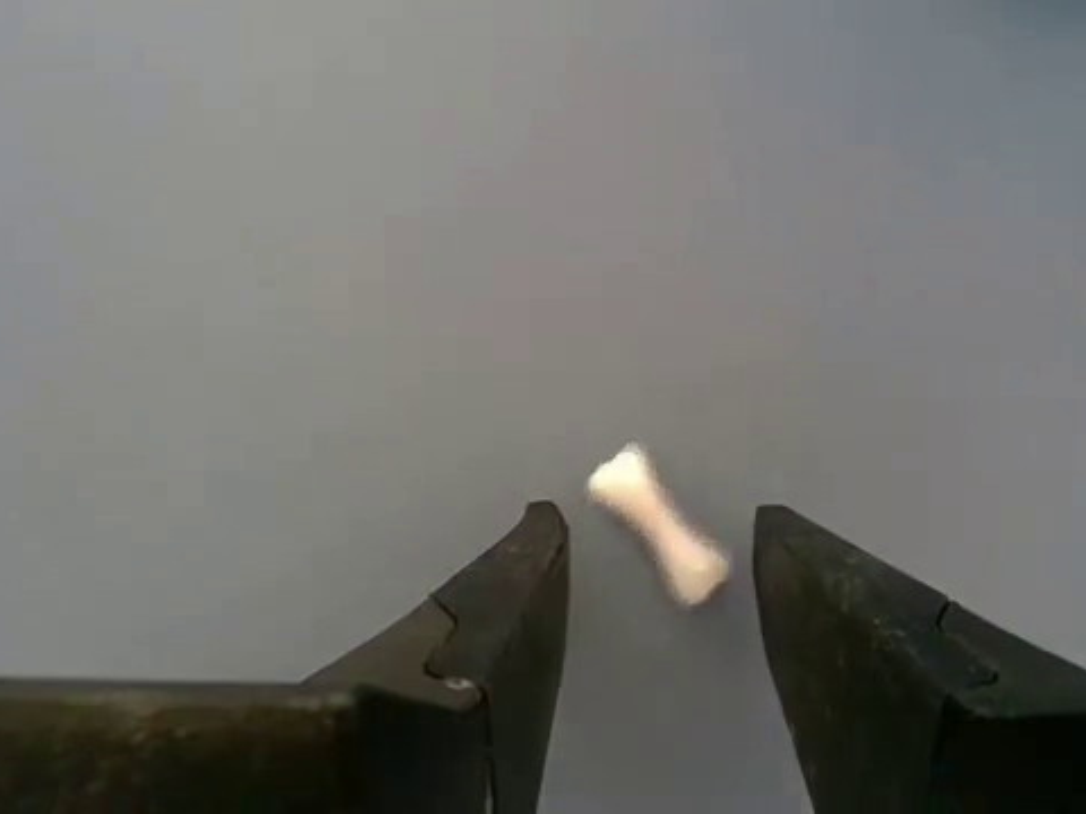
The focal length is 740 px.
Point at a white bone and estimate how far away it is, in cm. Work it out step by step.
Pixel: (657, 525)
Edge pixels: (607, 461), (715, 592)
Size in the image = √((715 − 607)² + (592 − 461)²) = 170 px
Real size ≈ 2.8 cm
Distance = focal length × real size ÷ size in the image = 740 × 2.8 ÷ 170 = 12.2 cm
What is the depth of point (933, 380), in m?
0.13
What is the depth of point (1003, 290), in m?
0.14
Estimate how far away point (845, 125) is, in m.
0.15
